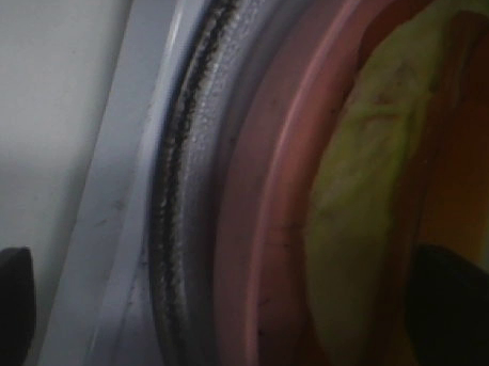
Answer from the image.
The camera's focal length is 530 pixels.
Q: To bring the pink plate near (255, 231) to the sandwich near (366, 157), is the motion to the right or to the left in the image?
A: Right
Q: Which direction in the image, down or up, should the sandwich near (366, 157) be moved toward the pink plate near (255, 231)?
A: Down
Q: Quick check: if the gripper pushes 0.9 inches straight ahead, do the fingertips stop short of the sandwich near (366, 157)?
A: Yes
